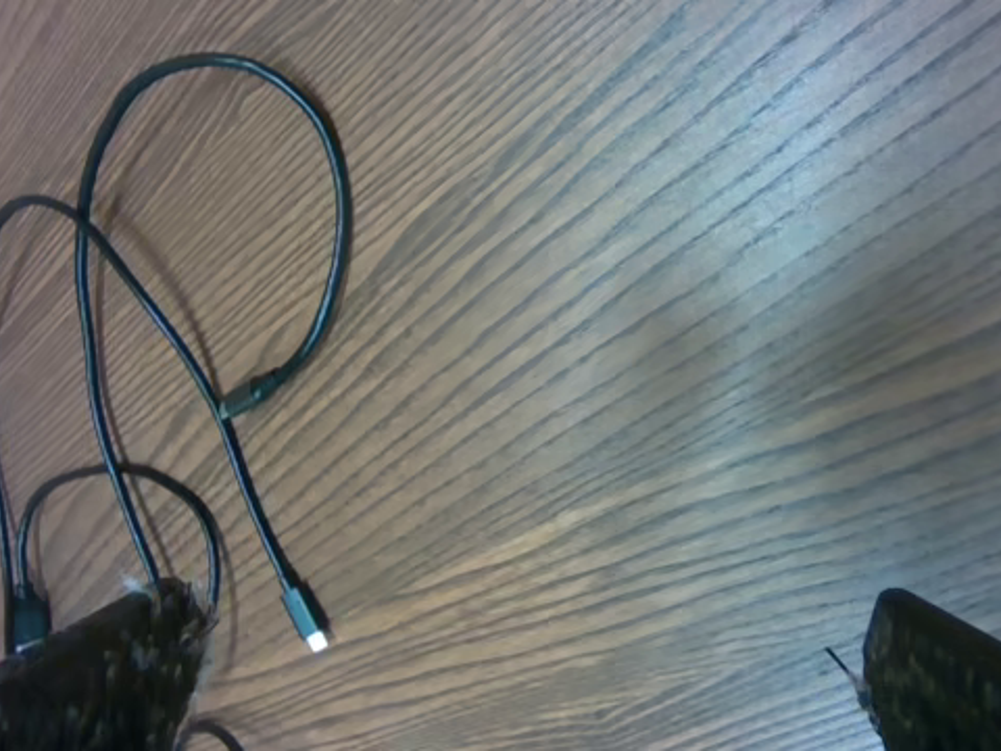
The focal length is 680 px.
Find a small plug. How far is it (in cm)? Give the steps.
Pixel: (301, 603)
Endpoints: (293, 587), (324, 650)
Span in the image = √((324 − 293)² + (650 − 587)²) = 70 px
Real span ≈ 3.3 cm
Distance = focal length × real span / span in the image = 680 × 3.3 / 70 = 32.1 cm
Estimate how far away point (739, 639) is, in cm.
22.8
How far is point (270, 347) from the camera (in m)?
0.285
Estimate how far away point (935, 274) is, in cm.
18.6
